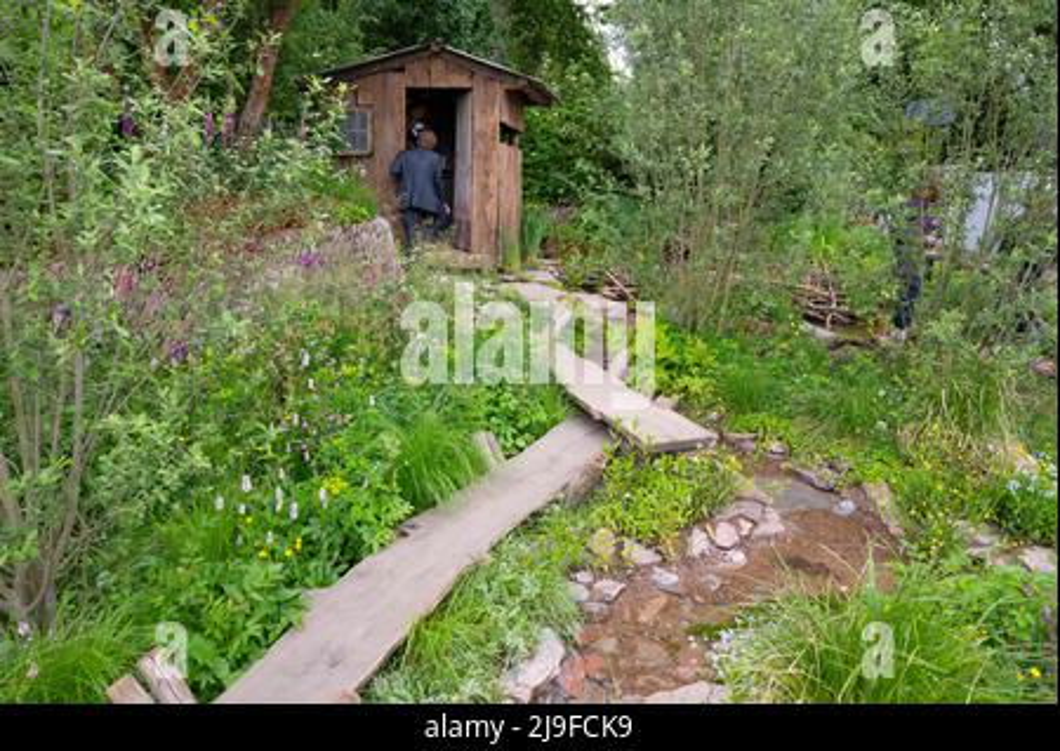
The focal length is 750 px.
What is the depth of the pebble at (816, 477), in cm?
508.8
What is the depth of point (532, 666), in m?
3.18
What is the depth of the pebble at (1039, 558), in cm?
406.2
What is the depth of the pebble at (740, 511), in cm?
465.2
